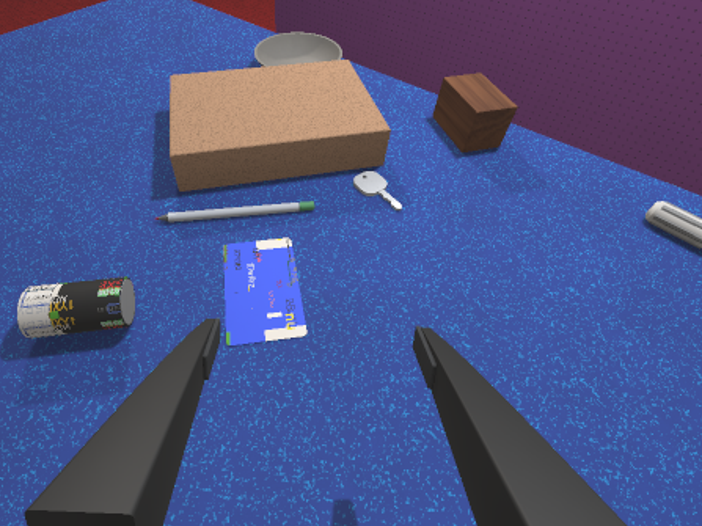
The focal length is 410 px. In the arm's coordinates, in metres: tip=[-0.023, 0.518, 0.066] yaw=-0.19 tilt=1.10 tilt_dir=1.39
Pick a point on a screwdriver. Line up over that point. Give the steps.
Screwdriver: at (701, 233)
Going straight down, the gripper lands at: (310, 400)
Error right in the image ~ 0.304 m
Error up in the image ~ 0.132 m
Image right, in the arm's axes = (cos(yaw), sin(yaw)) = (cos(-0.19), sin(-0.19)) = (0.982, -0.189)
Image up, in the arm's axes = (-sin(yaw), cos(yaw)) = (0.189, 0.982)
Move = error right * image right + error up * image up = 0.304 * (0.982, -0.189) + 0.132 * (0.189, 0.982) = (0.323, 0.072) m
Goal = tip + move = (-0.023, 0.518) + (0.323, 0.072) = (0.300, 0.590) m
Length of the move = sqrt(0.323**2 + 0.072**2) = 0.331 m
Lined up before the move (within 0.02 m)? 0.331 >= 0.02, so no
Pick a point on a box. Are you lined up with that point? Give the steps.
Box: at (272, 124)
Going straight down, the gripper lands at: (310, 400)
Error right in the image ~ -0.039 m
Error up in the image ~ 0.222 m
Image right, in the arm's axes = (cos(yaw), sin(yaw)) = (cos(-0.19), sin(-0.19)) = (0.982, -0.189)
Image up, in the arm's axes = (-sin(yaw), cos(yaw)) = (0.189, 0.982)
Move = error right * image right + error up * image up = -0.039 * (0.982, -0.189) + 0.222 * (0.189, 0.982) = (0.004, 0.225) m
Goal = tip + move = (-0.023, 0.518) + (0.004, 0.225) = (-0.019, 0.743) m
Length of the move = sqrt(0.004**2 + 0.225**2) = 0.225 m
Lined up (within 0.02 m)? 0.225 >= 0.02, so no
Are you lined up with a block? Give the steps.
Block: at (473, 112)
Going straight down, the gripper lands at: (310, 400)
Error right in the image ~ 0.147 m
Error up in the image ~ 0.248 m
Image right, in the arm's axes = (cos(yaw), sin(yaw)) = (cos(-0.19), sin(-0.19)) = (0.982, -0.189)
Image up, in the arm's axes = (-sin(yaw), cos(yaw)) = (0.189, 0.982)
Move = error right * image right + error up * image up = 0.147 * (0.982, -0.189) + 0.248 * (0.189, 0.982) = (0.191, 0.216) m
Goal = tip + move = (-0.023, 0.518) + (0.191, 0.216) = (0.168, 0.734) m
Length of the move = sqrt(0.191**2 + 0.216**2) = 0.288 m
Lined up (within 0.02 m)? 0.288 >= 0.02, so no
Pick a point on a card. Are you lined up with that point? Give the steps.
Card: at (261, 292)
Going straight down, the gripper lands at: (310, 400)
Error right in the image ~ -0.037 m
Error up in the image ~ 0.073 m
Image right, in the arm's axes = (cos(yaw), sin(yaw)) = (cos(-0.19), sin(-0.19)) = (0.982, -0.189)
Image up, in the arm's axes = (-sin(yaw), cos(yaw)) = (0.189, 0.982)
Move = error right * image right + error up * image up = -0.037 * (0.982, -0.189) + 0.073 * (0.189, 0.982) = (-0.023, 0.079) m
Goal = tip + move = (-0.023, 0.518) + (-0.023, 0.079) = (-0.046, 0.597) m
Length of the move = sqrt((-0.023)**2 + 0.079**2) = 0.082 m
Lined up (within 0.02 m)? 0.082 >= 0.02, so no
